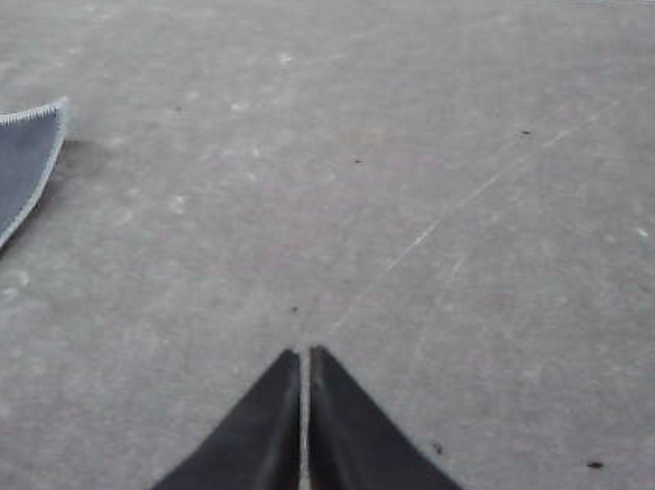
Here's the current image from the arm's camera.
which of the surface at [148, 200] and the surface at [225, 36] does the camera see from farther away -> The surface at [225, 36]
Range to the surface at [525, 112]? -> Approximately 18.3 inches
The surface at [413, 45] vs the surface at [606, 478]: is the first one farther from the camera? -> Yes
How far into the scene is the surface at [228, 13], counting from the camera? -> Approximately 24.2 inches
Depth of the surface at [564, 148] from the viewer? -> Approximately 16.8 inches
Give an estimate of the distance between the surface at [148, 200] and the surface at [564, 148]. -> Approximately 9.7 inches
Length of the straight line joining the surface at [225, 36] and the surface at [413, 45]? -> Approximately 6.1 inches
